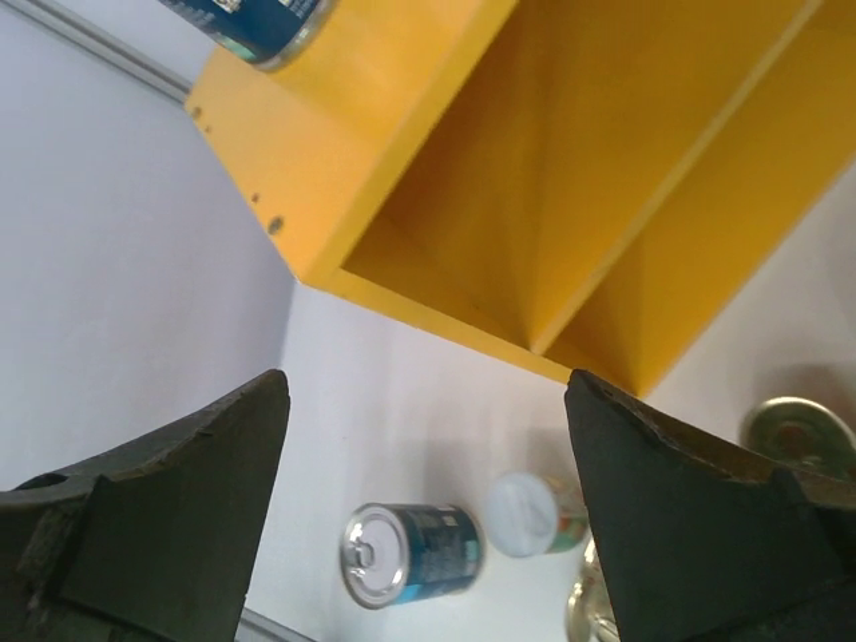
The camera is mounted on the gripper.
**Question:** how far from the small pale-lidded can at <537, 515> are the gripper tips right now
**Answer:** 30.4 centimetres.

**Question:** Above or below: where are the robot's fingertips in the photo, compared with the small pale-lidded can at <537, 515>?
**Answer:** Above.

